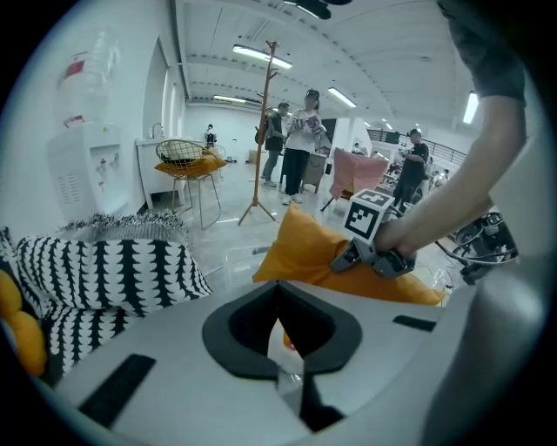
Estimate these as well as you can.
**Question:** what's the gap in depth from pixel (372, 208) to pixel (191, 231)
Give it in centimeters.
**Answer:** ~85.0cm.

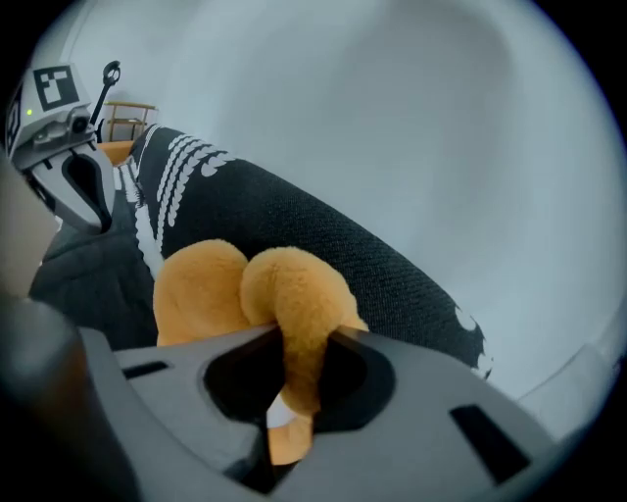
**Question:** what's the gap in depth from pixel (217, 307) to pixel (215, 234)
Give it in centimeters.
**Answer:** ~4.3cm.

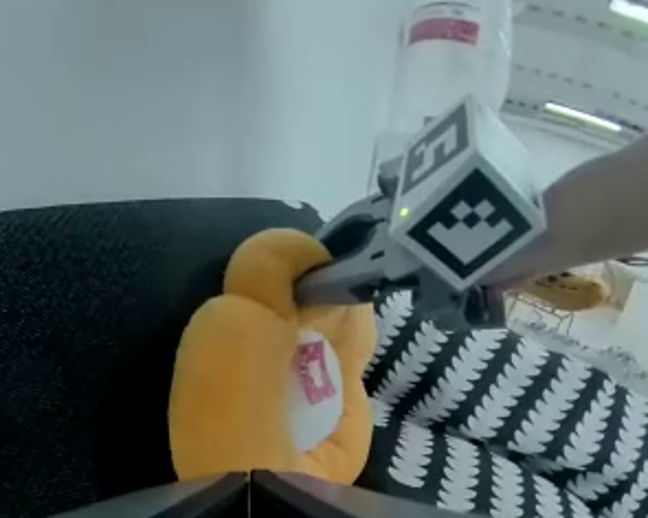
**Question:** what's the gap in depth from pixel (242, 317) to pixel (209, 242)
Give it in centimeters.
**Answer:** ~6.2cm.

